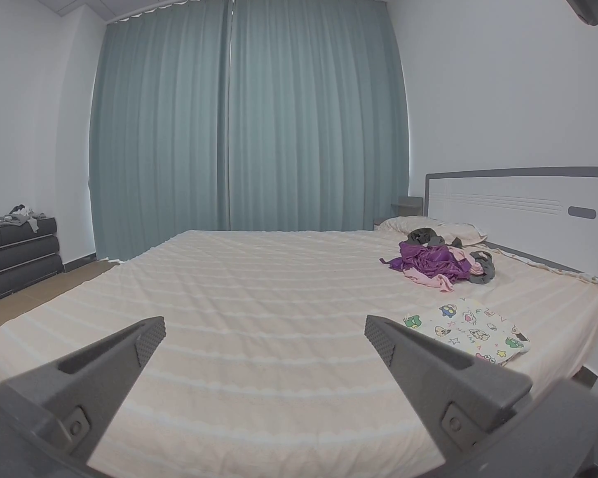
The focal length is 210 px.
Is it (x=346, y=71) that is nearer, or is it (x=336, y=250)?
(x=336, y=250)

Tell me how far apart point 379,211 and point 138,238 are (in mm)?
2395

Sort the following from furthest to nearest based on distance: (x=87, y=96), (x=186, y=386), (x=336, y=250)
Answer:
(x=87, y=96) → (x=336, y=250) → (x=186, y=386)

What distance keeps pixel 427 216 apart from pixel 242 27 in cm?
245.9

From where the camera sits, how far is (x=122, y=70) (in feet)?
4.345

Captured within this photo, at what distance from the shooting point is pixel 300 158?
1.780m

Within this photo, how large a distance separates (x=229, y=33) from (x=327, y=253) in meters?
2.206

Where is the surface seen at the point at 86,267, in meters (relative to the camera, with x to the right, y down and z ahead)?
(-2.127, 0.363, 1.534)

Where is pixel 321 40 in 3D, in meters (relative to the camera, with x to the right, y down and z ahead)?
(0.298, -1.886, 1.561)

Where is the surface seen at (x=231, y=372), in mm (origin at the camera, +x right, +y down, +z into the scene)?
(-111, 240, 335)

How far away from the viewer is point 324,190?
1.867 metres

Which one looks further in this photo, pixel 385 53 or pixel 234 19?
pixel 385 53

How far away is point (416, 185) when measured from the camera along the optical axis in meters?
1.870

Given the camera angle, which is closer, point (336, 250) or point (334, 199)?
point (336, 250)

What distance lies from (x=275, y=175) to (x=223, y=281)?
129.0cm

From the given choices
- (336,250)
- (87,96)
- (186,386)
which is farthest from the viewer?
(87,96)

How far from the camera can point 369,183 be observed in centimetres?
193.3

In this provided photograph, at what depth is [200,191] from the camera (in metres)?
1.724

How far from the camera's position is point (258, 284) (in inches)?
27.91

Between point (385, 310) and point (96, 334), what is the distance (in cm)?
71.4

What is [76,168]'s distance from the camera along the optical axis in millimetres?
1341

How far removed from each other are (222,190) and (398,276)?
1.535 metres

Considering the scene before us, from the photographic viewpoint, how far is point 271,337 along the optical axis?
44.5 cm
